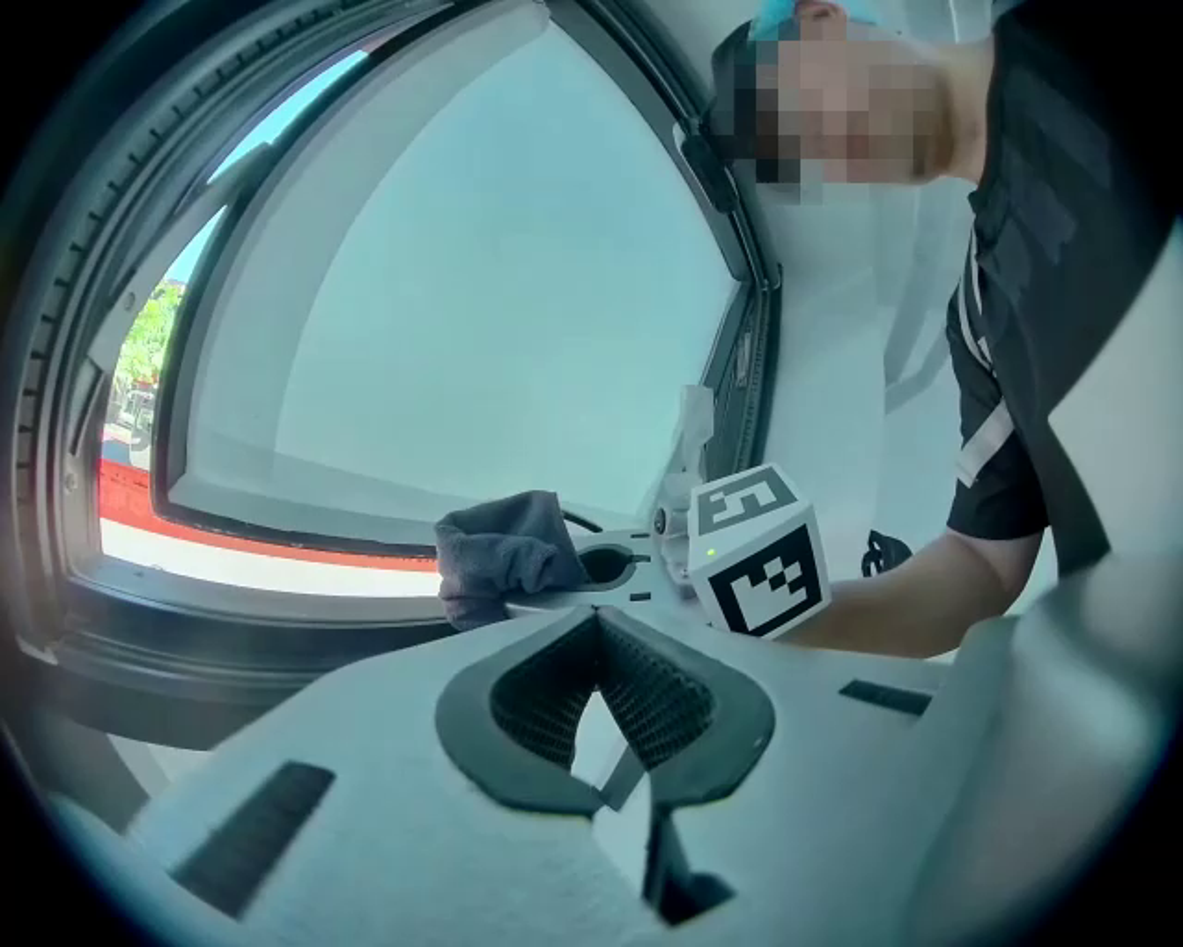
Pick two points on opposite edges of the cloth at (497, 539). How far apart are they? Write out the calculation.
Real size ≈ 6.2 cm
Opposite edges: (486, 504), (516, 595)
Size in the image = sqrt((516 - 486)^2 + (595 - 504)^2) = 96 px
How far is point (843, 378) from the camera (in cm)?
49.0
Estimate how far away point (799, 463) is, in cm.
53.8
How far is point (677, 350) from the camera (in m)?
0.554
